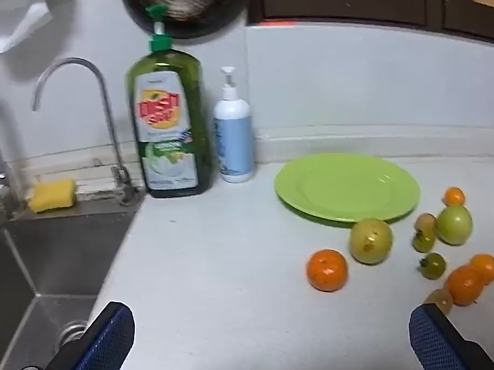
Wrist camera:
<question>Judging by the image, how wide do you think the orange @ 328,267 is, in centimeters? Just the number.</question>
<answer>4.1</answer>
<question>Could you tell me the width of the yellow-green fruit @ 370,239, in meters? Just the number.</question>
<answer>0.047</answer>
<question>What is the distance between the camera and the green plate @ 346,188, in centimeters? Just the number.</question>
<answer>50.5</answer>
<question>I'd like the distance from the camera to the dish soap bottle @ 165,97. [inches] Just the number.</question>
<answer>16.7</answer>
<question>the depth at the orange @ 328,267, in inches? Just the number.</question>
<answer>12.4</answer>
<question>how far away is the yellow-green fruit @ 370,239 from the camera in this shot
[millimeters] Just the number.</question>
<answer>335</answer>
